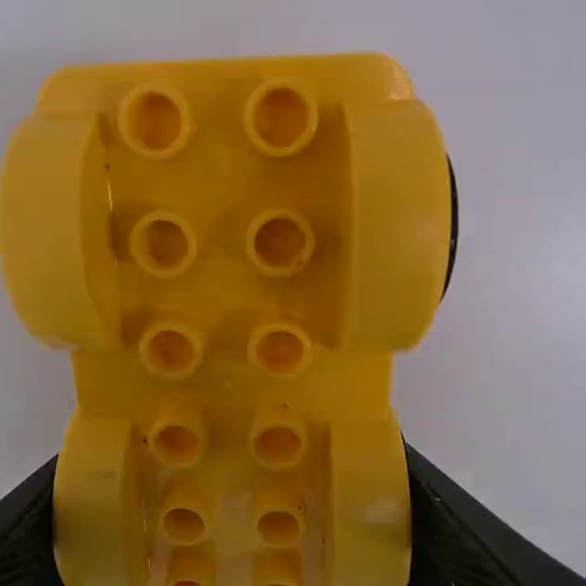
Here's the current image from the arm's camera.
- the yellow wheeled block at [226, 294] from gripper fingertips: 0.04 meters
